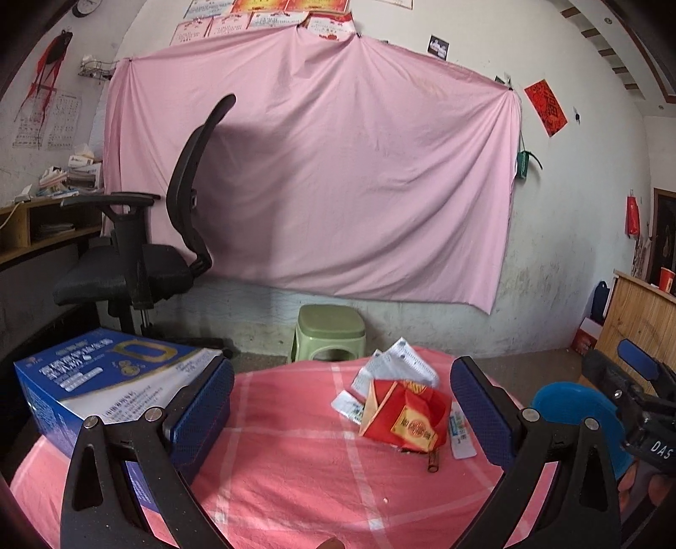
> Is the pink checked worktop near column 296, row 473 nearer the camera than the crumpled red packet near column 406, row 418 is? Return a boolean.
True
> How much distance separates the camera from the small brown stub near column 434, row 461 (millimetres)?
178 millimetres
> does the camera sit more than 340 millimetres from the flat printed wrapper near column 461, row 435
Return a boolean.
False
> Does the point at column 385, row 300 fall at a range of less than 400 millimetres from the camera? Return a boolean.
False
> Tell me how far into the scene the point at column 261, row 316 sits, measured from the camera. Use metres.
1.05 metres
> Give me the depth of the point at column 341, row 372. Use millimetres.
290 millimetres
